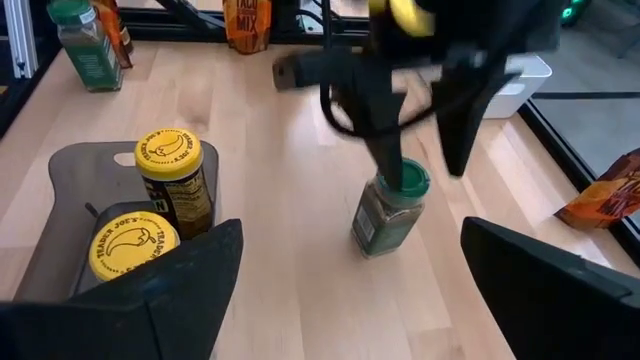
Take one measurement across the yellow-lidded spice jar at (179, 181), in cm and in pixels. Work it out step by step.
Real size ≈ 4.5 cm
Edge pixels: (149, 194), (203, 172)
Size in pixels = √((203 - 149)² + (194 - 172)²) = 58 px
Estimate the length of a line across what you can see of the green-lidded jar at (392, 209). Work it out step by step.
Real size ≈ 5.1 cm
Edge pixels: (361, 199), (417, 217)
Size in pixels = √((417 - 361)² + (217 - 199)²) = 59 px
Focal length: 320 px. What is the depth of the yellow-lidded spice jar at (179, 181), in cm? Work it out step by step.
Depth = focal length × real size / size in pixels = 320 × 4.5 / 58 = 24.8 cm
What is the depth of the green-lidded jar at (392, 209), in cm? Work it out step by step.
Depth = focal length × real size / size in pixels = 320 × 5.1 / 59 = 27.7 cm
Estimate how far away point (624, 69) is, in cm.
257.9
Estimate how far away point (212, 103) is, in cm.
45.5
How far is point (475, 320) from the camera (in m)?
0.306
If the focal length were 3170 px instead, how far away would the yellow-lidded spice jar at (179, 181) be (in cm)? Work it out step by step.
Depth = focal length × real size / size in pixels = 3170 × 4.5 / 58 = 245.9 cm
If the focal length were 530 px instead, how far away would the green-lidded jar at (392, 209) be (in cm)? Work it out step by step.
Depth = focal length × real size / size in pixels = 530 × 5.1 / 59 = 45.8 cm
